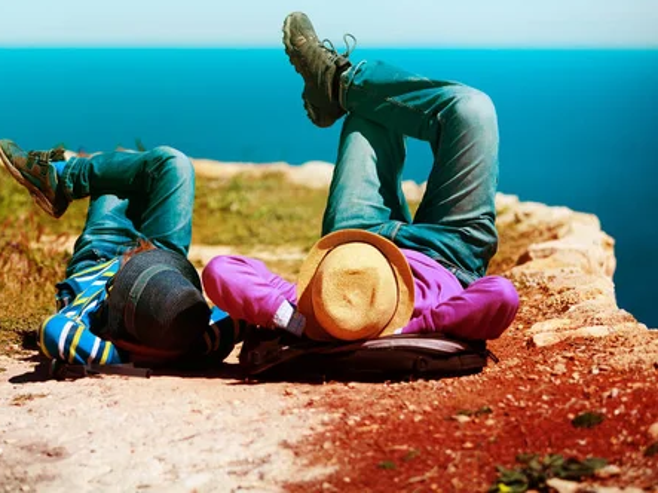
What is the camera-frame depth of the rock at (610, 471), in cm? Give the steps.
Edges: (595, 474), (621, 468)
Actual size across the view ≈ 8.7 cm
Size in the image = √((621 - 595)² + (474 - 468)²) = 27 px
Focal length ≈ 1110 px
Depth = focal length · actual size / size in the image = 1110 · 8.7 / 27 = 357.7 cm
